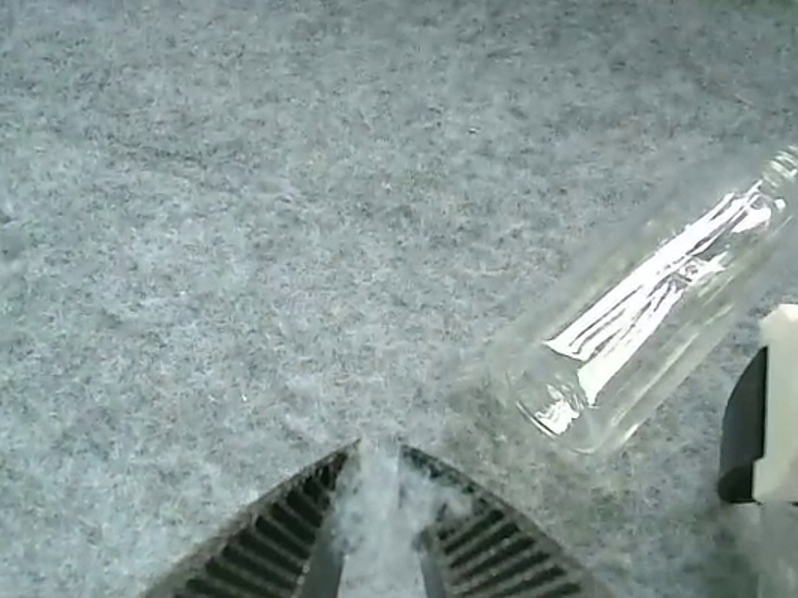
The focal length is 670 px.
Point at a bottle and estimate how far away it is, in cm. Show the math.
Position in the image: (588, 364)
Endpoints: (622, 243), (719, 341)
Size in pixels = √((719 - 622)² + (341 - 243)²) = 138 px
Real size ≈ 4.2 cm
Depth = focal length × real size / size in pixels = 670 × 4.2 / 138 = 20.4 cm
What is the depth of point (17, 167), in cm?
22.3
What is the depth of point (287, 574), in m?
0.098
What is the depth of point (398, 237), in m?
0.216
